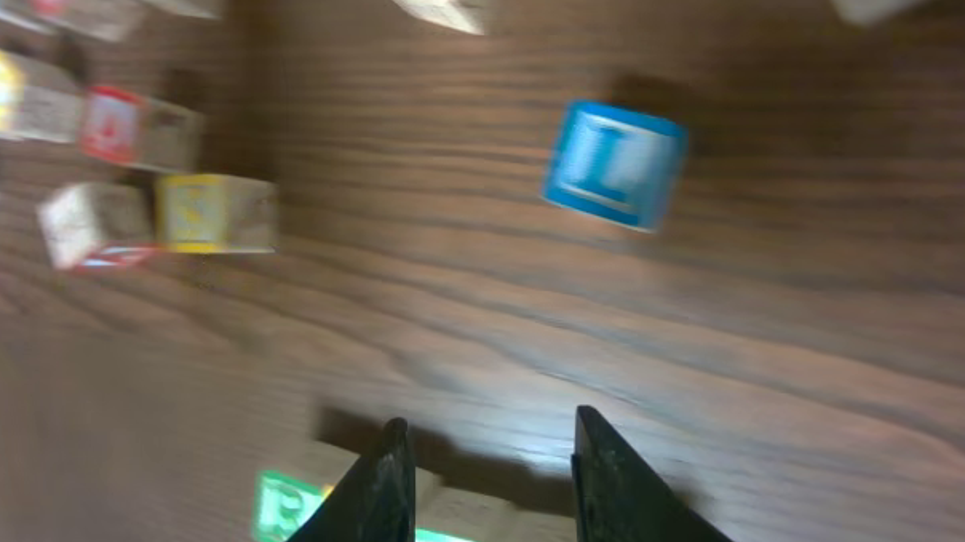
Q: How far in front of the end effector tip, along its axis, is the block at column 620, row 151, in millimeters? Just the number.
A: 71
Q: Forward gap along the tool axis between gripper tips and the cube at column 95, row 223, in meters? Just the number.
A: 0.135
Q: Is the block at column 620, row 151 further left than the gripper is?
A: No
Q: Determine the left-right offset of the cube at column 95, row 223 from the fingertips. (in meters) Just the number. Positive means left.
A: 0.165
